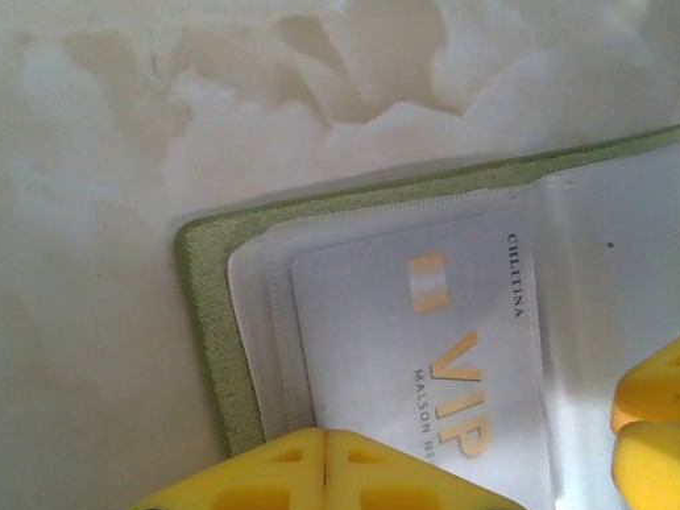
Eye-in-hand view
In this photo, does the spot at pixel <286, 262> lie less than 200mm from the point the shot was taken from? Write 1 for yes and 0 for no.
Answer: 1
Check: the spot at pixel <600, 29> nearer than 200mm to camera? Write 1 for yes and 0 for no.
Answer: 1
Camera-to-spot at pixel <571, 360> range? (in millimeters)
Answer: 126mm
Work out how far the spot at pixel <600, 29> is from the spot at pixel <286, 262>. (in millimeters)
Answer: 110mm
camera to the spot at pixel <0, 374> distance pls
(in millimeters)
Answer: 74mm
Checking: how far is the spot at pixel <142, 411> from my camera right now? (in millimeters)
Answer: 85mm
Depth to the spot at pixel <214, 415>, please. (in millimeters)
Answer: 92mm
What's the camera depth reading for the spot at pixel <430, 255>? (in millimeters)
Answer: 102mm
